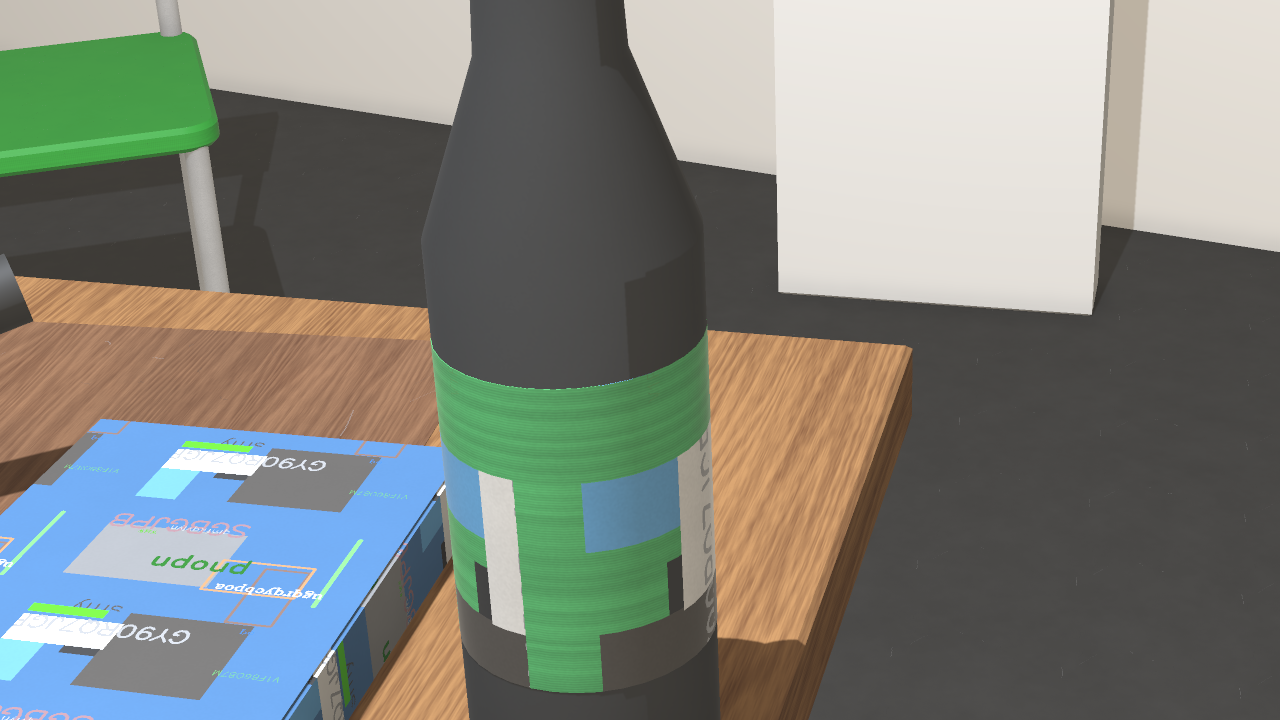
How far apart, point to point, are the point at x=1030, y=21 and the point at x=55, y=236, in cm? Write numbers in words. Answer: One hundred sixty centimetres.
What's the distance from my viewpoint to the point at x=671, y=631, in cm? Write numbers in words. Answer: Forty-four centimetres.
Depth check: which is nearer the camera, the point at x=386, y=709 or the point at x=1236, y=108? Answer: The point at x=386, y=709.
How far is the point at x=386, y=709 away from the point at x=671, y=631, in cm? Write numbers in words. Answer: Ten centimetres.
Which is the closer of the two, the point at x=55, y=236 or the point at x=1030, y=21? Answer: The point at x=1030, y=21.
